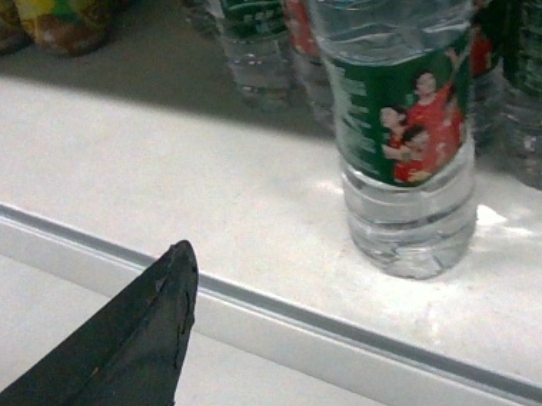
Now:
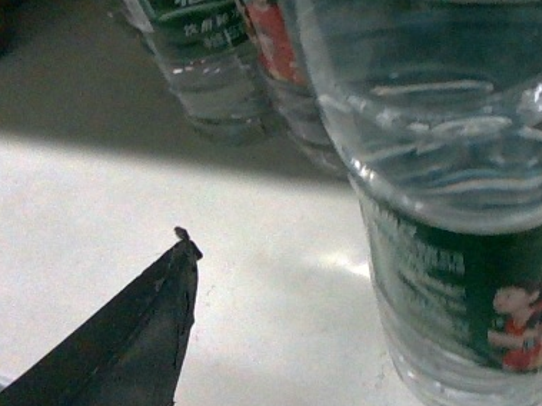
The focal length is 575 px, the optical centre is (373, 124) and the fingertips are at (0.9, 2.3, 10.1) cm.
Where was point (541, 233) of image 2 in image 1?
[401, 70]
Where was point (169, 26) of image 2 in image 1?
[235, 14]
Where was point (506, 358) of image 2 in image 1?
[395, 169]
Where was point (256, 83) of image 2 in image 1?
[287, 62]
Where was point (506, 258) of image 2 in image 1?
[385, 85]
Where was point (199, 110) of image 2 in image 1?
[246, 79]
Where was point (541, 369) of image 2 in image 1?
[418, 186]
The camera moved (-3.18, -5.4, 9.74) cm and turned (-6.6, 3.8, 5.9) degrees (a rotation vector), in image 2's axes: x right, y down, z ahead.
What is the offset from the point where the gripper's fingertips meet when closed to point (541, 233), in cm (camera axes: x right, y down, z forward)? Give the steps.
Same point in image 1: (401, 70)
Lens distortion: small
With the camera's turn undone = (401, 70) rotated by (6.6, -3.8, -5.9) degrees = (354, 2)
Shift in y = 2 - 233 = -231 px
Pixels from centre = 2 - 124 = -122 px
Depth = (focal length * move down - pixels from centre * move ahead) / shift = (575 * (-5.4) - (-122) * 9.74) / (-231) = (-3105 - (-1188.28)) / (-231) = -1916.72 / (-231) = 8.3 cm
Right of the camera = (x - centre x) * depth / focal length = (541 - 373) * 8.3 / 575 = 2.4 cm
Down from the camera = (y - centre y) * depth / focal length = (233 - 124) * 8.3 / 575 = 1.6 cm
From the fingertips = (right, down, depth) - fingertips = (2.4, 1.6, 8.3) - (0.9, 2.3, 10.1) = (1.5, -0.7, -1.8) cm
Between the fingers? maybe
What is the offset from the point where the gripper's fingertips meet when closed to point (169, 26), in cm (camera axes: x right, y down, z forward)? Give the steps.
Same point in image 1: (235, 14)
Lens distortion: small
With the camera's turn undone = (235, 14) rotated by (6.6, -3.8, -5.9) degrees = (175, -42)
Shift in y = -42 - 26 = -68 px
Pixels from centre = -42 - 124 = -166 px
Depth = (focal length * move down - pixels from centre * move ahead) / shift = (575 * (-5.4) - (-166) * 9.74) / (-68) = (-3105 - (-1616.84)) / (-68) = -1488.16 / (-68) = 21.9 cm
Right of the camera = (x - centre x) * depth / focal length = (169 - 373) * 21.9 / 575 = -7.8 cm
Down from the camera = (y - centre y) * depth / focal length = (26 - 124) * 21.9 / 575 = -3.7 cm
From the fingertips = (right, down, depth) - fingertips = (-7.8, -3.7, 21.9) - (0.9, 2.3, 10.1) = (-8.7, -6.0, 11.8) cm
Between the fingers? no
